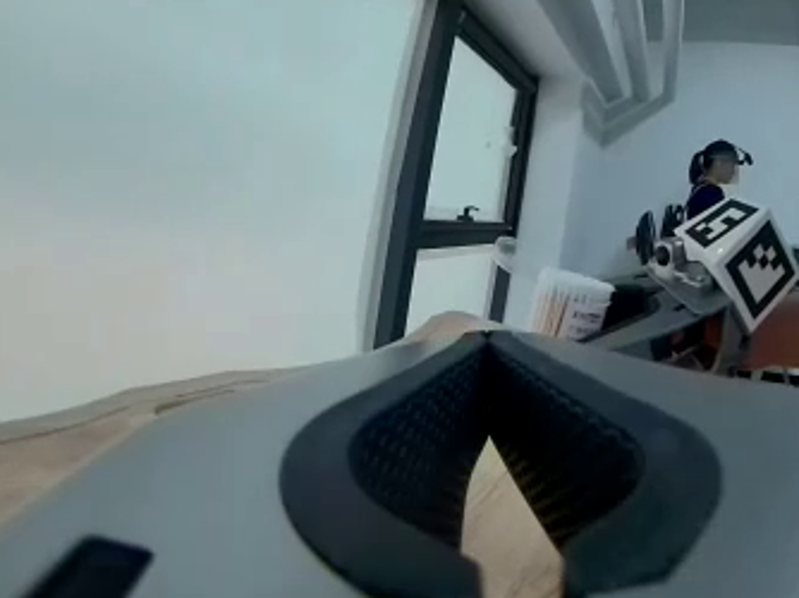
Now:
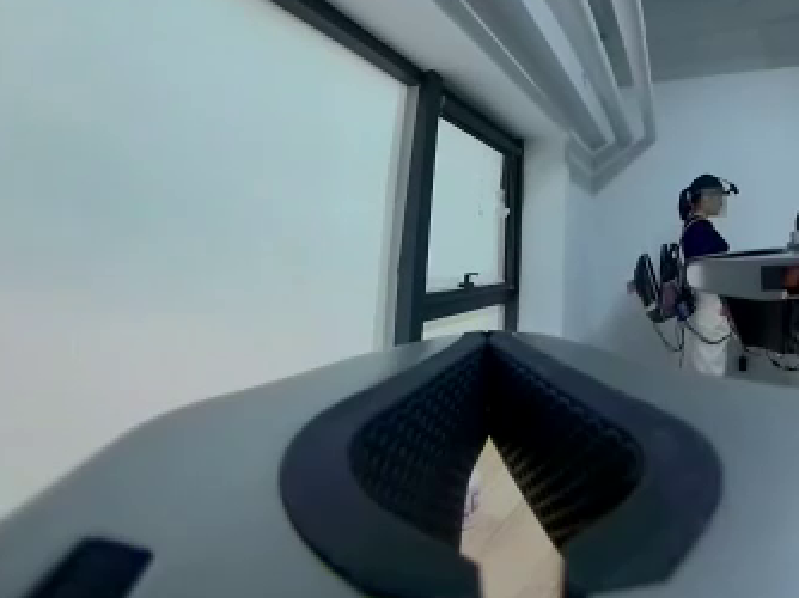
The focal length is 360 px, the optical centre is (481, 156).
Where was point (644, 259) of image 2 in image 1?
[647, 217]
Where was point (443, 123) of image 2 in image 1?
[459, 43]
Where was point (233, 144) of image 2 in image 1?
[228, 28]
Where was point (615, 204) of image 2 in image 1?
[625, 159]
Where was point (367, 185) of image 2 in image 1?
[372, 96]
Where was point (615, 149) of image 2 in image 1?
[631, 104]
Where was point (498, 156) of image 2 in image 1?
[512, 90]
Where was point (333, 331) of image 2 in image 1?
[322, 249]
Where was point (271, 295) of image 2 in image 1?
[256, 201]
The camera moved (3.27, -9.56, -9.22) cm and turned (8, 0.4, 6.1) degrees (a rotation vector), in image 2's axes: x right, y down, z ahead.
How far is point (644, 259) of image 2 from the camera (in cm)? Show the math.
In image 1: (647, 217)
Lens distortion: too large to triangulate
Depth ~ 218.0 cm
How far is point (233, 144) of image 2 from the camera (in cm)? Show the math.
In image 1: (228, 28)
Lens distortion: too large to triangulate
Depth ~ 78.8 cm
